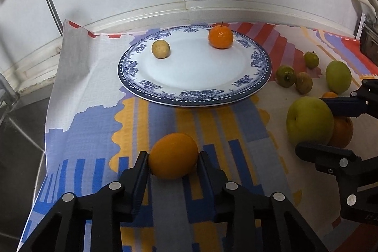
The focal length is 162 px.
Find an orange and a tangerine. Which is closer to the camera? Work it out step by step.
Orange: at (173, 155), depth: about 10.5 cm
Tangerine: at (220, 36), depth: about 21.6 cm
Compare the depths: 10.5 < 21.6
Closer to the camera: orange
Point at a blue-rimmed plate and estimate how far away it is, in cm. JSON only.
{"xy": [190, 95], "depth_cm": 16.2}
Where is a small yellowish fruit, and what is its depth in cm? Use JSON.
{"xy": [160, 49], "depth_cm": 21.8}
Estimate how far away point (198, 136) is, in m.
0.143
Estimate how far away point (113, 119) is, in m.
0.170
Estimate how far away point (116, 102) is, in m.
0.187
